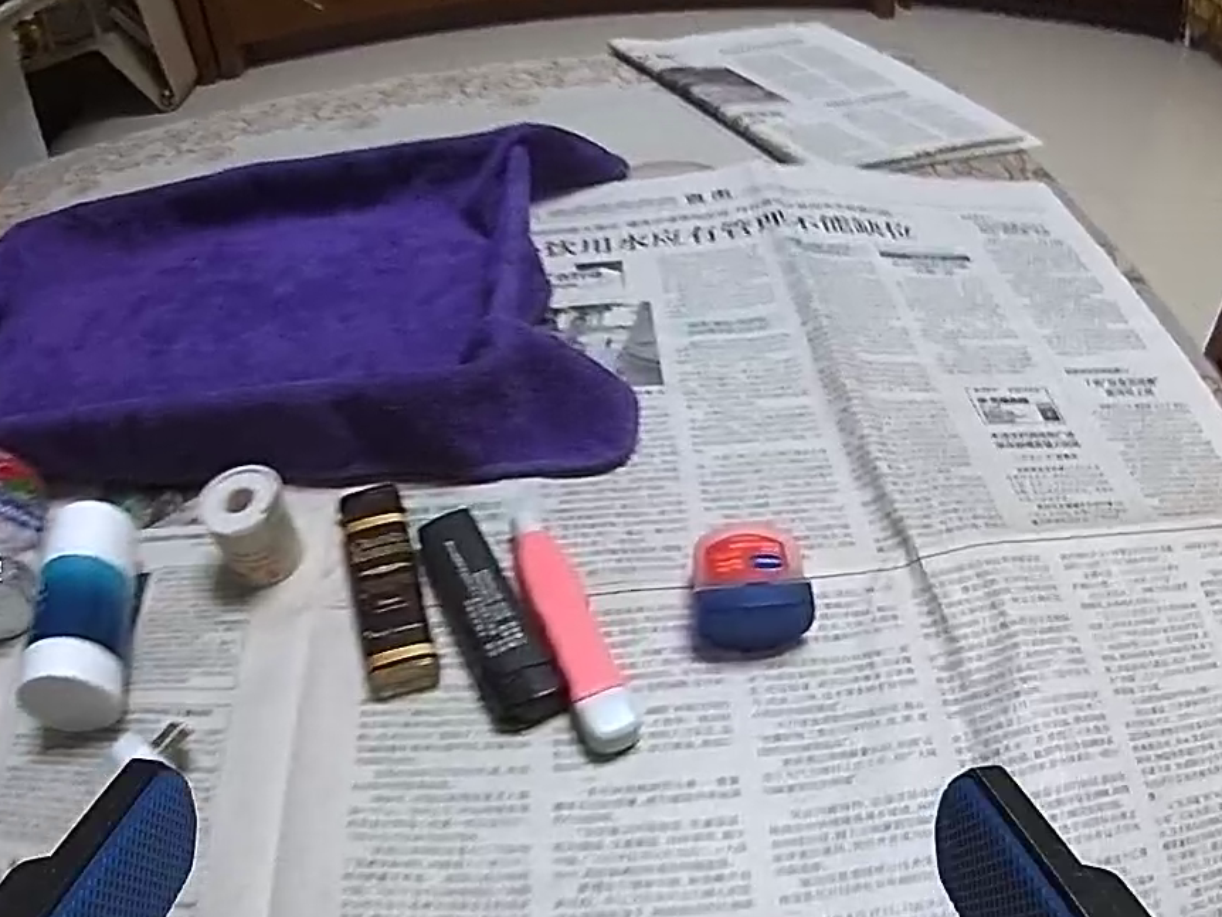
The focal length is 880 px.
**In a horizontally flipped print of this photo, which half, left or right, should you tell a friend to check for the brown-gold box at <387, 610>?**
right

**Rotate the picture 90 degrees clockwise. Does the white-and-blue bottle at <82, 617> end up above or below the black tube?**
above

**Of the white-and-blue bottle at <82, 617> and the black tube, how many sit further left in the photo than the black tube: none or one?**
one

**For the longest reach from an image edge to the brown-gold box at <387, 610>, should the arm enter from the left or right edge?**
right

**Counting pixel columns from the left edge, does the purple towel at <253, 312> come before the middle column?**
yes

